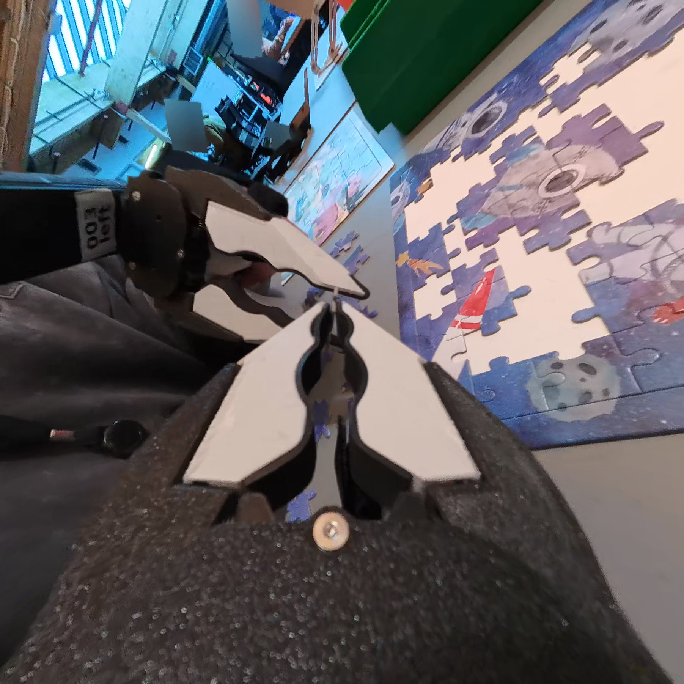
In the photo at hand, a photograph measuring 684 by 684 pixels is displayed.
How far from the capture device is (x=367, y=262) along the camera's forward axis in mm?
303

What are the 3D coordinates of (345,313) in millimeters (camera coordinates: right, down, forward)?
(1, -12, 121)

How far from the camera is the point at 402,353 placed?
100 millimetres

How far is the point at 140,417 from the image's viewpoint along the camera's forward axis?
1.046ft

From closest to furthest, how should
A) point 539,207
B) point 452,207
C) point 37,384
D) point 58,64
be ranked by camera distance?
1. point 539,207
2. point 452,207
3. point 37,384
4. point 58,64

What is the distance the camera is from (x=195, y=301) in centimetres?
19.0

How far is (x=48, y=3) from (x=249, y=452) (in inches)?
223.34

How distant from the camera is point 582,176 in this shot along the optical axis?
174 millimetres

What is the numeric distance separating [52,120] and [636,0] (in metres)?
6.936

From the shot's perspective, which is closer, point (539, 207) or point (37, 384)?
point (539, 207)

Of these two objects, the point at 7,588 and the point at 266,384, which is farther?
the point at 7,588

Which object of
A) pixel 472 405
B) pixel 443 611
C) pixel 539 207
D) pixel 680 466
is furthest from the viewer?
pixel 539 207

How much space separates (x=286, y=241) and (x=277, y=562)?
14.2 centimetres

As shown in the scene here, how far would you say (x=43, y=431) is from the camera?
0.252m

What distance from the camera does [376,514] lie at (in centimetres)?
18.2

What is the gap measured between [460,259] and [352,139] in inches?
15.02

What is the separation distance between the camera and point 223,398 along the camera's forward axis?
0.271ft

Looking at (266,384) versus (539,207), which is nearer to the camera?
(266,384)

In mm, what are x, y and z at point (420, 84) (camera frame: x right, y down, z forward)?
(80, -266, 310)

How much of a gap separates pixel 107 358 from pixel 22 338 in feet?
0.223

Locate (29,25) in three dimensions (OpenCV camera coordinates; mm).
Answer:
(-3390, -3446, 3150)

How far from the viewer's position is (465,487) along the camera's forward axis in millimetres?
64

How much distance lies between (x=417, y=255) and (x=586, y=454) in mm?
173
